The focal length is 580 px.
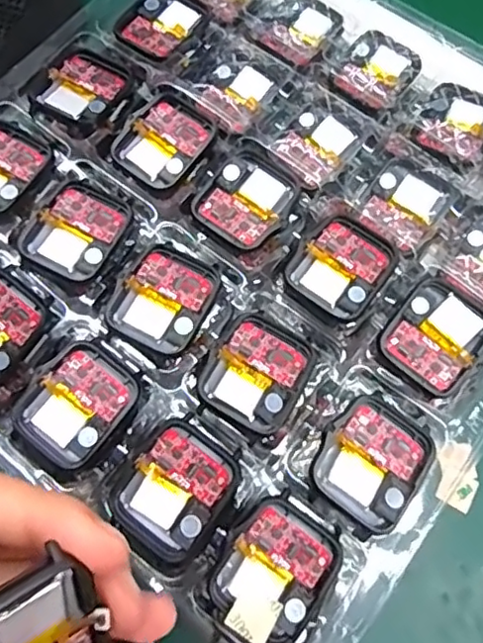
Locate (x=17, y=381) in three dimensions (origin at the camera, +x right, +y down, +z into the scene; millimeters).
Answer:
(-89, 23, 235)

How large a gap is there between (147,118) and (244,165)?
0.168 ft

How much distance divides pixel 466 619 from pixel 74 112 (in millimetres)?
276

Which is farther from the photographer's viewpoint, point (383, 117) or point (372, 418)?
point (383, 117)

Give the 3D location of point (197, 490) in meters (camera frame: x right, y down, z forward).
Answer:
(-0.016, 0.061, 0.223)

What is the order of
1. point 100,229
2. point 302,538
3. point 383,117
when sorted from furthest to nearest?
point 383,117 > point 100,229 > point 302,538

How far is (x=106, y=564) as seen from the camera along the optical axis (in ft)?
0.514

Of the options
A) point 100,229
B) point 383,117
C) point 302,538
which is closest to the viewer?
point 302,538

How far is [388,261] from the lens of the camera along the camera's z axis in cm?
24.8

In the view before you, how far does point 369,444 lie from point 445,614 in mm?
86

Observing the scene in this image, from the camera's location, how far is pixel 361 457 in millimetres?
225

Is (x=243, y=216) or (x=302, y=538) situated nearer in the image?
(x=302, y=538)

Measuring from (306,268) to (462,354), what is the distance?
0.073m

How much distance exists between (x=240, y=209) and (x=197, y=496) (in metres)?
0.119

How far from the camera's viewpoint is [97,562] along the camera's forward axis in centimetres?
15.6

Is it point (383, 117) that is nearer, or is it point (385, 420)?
point (385, 420)

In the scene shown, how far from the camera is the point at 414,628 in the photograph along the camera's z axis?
9.84 inches

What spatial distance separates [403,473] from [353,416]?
0.027 meters

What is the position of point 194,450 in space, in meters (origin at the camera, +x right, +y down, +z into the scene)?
(-0.018, 0.047, 0.224)

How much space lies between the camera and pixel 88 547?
0.509 ft

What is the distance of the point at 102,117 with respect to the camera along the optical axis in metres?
0.262

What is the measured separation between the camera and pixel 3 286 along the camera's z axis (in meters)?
0.240

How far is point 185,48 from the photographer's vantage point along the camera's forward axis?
28.0 cm
